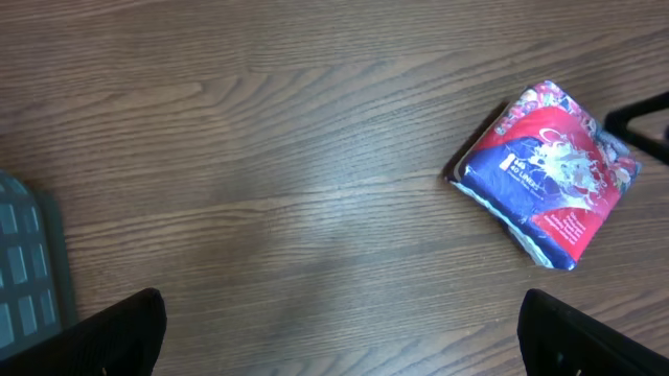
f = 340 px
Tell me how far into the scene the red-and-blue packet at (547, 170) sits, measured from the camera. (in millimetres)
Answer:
Estimated at 296 millimetres.
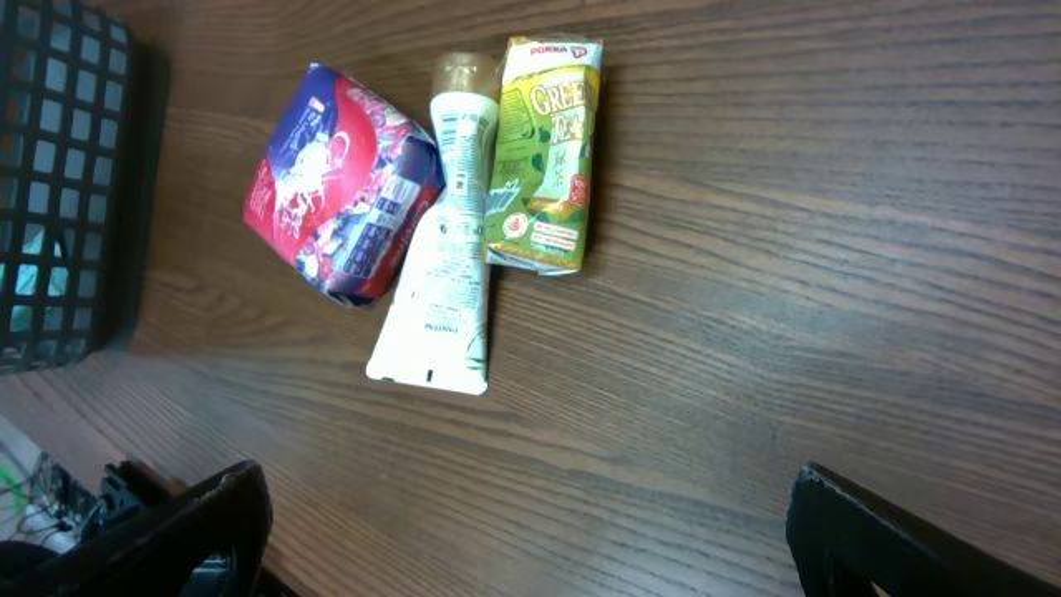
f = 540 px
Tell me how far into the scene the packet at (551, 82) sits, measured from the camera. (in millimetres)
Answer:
Estimated at 294 millimetres.
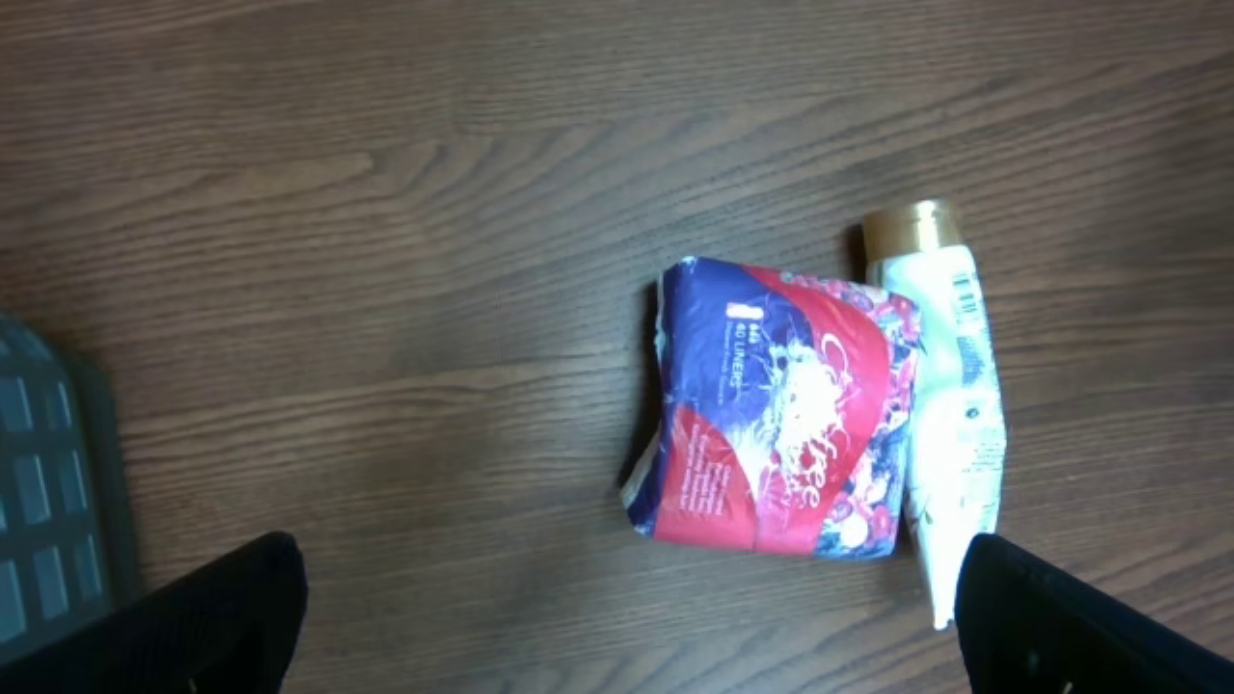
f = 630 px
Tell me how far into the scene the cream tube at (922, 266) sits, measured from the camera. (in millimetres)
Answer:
Estimated at 310 millimetres.
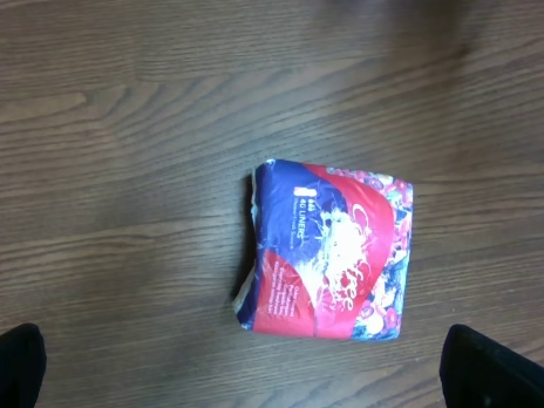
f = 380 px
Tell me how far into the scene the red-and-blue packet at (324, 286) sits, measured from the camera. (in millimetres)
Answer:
Estimated at 279 millimetres.
